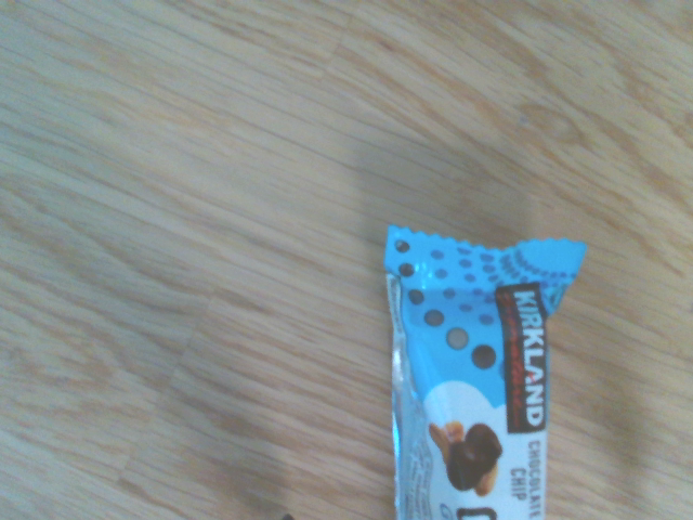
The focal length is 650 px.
measured distance the surface at <296, 208> to the surface at <610, 99> (inches): 3
the surface at <457, 220> depth (from camera) (inches): 6
shallower of the surface at <538, 42> and the surface at <518, 496>: surface at <518, 496>
the surface at <296, 208> z-depth (inches): 6
the surface at <670, 25> depth from viewpoint (inches): 6
the surface at <85, 74> camera depth (inches): 6
Distance (the surface at <518, 496>, the surface at <670, 25>) (inches): 4
